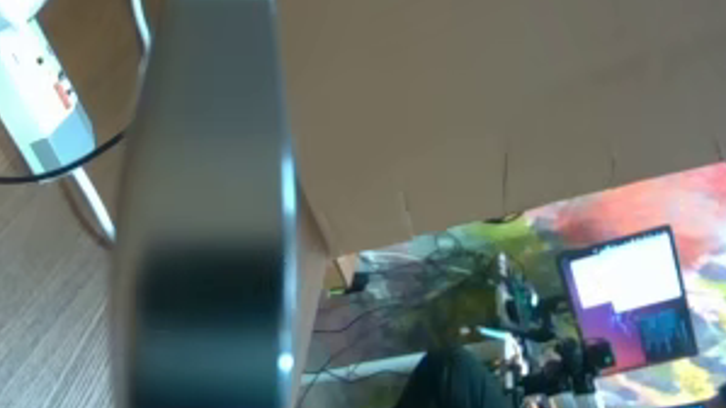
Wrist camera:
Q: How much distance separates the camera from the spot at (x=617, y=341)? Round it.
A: Around 254 cm
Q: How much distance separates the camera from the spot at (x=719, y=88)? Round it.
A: Around 86 cm
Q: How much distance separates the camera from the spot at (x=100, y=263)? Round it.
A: Around 53 cm
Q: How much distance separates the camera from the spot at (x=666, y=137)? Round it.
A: Around 90 cm
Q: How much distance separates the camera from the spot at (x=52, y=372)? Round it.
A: Around 45 cm
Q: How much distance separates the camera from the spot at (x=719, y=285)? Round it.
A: Around 265 cm
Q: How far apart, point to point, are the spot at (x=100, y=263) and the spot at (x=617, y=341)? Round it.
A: Around 225 cm
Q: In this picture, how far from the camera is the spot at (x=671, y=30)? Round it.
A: Around 84 cm
